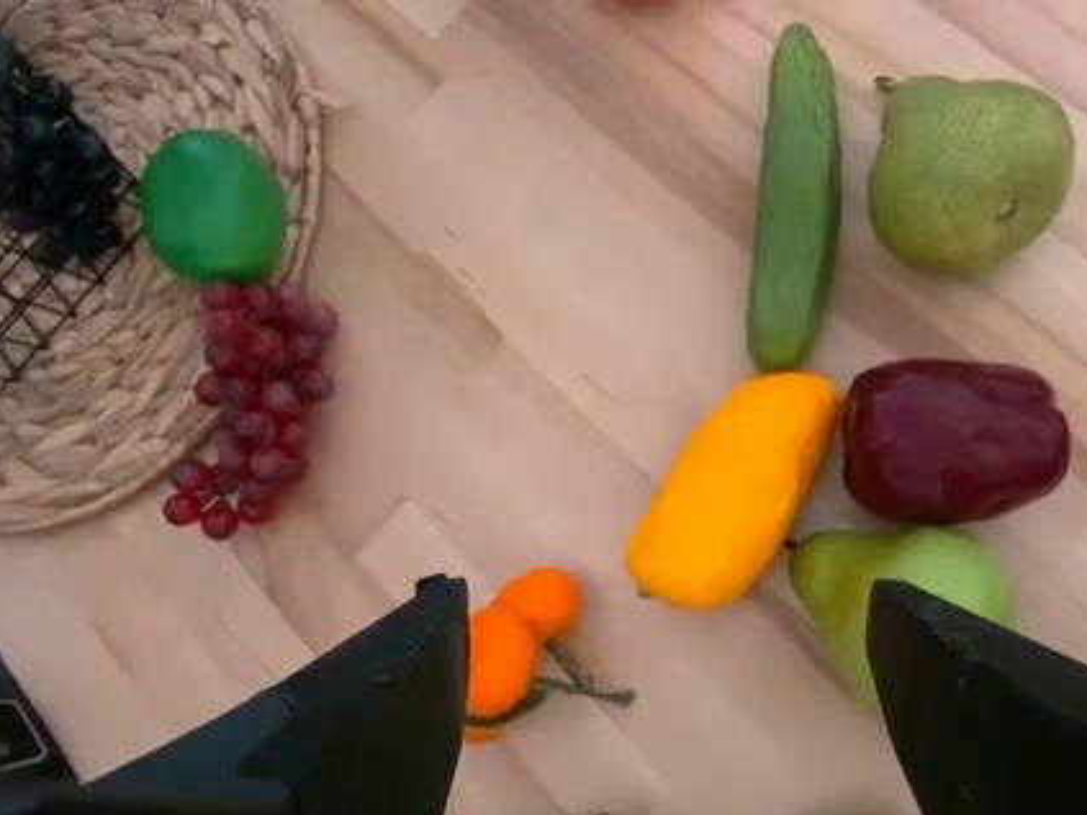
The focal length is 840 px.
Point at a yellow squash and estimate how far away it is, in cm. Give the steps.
Position in the image: (707, 538)
Endpoints: (670, 603), (804, 374)
Apparent span = sqrt((804 - 670)^2 + (603 - 374)^2) = 265 px
Actual span ≈ 11.2 cm
Distance from the camera = focal length * actual span / apparent span = 840 * 11.2 / 265 = 35.5 cm
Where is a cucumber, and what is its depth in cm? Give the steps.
Position in the image: (800, 170)
Endpoints: (760, 195), (839, 203)
Apparent span = sqrt((839 - 760)^2 + (203 - 195)^2) = 79 px
Actual span ≈ 3.5 cm
Distance from the camera = focal length * actual span / apparent span = 840 * 3.5 / 79 = 37.2 cm
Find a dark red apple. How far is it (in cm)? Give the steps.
Position in the image: (954, 425)
Endpoints: (846, 442), (1070, 442)
Apparent span = 1070 - 846 = 224 px
Actual span ≈ 8.1 cm
Distance from the camera = focal length * actual span / apparent span = 840 * 8.1 / 224 = 30.4 cm
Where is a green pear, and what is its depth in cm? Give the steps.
Position in the image: (977, 150)
Endpoints: (872, 173), (1070, 181)
Apparent span = sqrt((1070 - 872)^2 + (181 - 173)^2) = 198 px
Actual span ≈ 7.5 cm
Distance from the camera = focal length * actual span / apparent span = 840 * 7.5 / 198 = 31.8 cm
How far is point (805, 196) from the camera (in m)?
0.367
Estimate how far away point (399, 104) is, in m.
0.467
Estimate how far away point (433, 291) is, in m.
0.442
